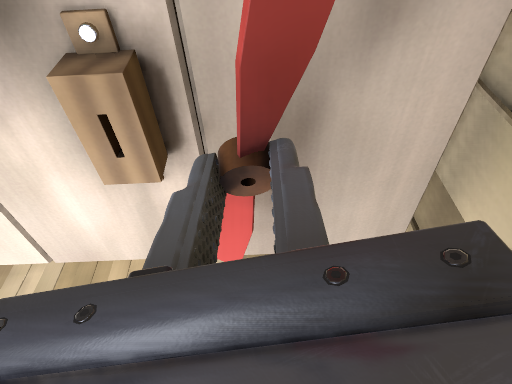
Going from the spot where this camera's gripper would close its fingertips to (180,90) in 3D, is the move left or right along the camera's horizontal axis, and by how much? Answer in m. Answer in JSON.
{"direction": "left", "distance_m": 0.043}

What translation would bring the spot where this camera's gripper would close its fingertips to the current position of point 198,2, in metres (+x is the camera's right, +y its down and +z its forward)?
(-0.026, -0.086, 0.017)

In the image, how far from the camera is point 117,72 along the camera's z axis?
17.1 cm

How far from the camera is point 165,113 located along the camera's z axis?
0.726 ft

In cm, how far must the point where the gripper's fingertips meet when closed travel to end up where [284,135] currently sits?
8.9

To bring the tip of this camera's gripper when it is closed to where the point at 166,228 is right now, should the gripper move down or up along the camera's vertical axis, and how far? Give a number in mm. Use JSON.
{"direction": "down", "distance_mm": 25}

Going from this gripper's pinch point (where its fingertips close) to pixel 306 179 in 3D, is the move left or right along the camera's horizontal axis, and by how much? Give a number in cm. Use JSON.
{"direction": "right", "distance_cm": 2.1}

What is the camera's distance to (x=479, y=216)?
0.26m

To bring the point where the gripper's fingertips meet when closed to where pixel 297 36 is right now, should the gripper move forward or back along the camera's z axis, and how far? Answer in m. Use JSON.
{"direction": "back", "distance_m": 0.058}

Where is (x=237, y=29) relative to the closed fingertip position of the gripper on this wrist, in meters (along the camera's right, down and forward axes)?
(-0.006, -0.077, 0.028)

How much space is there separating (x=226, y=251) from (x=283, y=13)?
0.18 metres

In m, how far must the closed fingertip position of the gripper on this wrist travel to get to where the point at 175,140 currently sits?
0.10

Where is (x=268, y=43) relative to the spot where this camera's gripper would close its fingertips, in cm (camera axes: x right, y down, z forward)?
(0.8, -2.9, -6.2)

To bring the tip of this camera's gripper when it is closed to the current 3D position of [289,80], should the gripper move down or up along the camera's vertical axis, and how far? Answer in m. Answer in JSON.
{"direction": "up", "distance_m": 0.025}

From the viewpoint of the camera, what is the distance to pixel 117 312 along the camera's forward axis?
0.07 meters

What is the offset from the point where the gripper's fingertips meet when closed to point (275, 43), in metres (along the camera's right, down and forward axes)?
(0.010, -0.030, -0.061)

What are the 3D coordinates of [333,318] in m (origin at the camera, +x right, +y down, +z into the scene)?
(0.013, 0.020, 0.054)

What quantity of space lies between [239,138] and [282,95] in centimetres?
2.3

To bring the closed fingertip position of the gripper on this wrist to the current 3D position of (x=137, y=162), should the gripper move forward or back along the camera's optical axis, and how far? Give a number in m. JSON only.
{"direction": "forward", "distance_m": 0.059}
